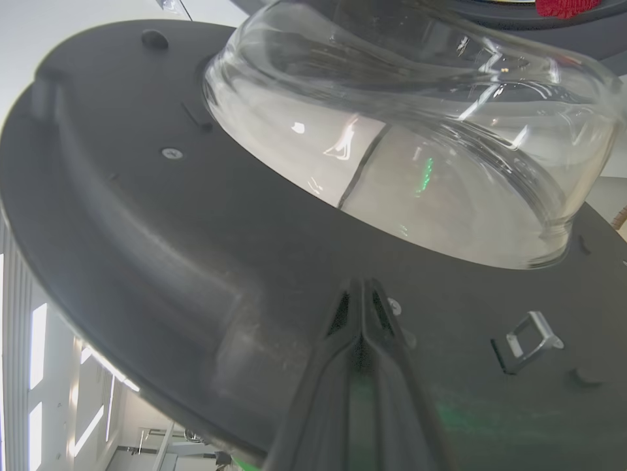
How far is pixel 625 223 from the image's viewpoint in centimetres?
34.1

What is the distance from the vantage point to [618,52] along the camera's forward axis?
217mm

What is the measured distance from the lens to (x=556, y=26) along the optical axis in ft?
0.899

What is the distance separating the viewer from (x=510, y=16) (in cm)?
30.1

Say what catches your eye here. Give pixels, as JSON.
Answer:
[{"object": "metal latch", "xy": [531, 337]}]
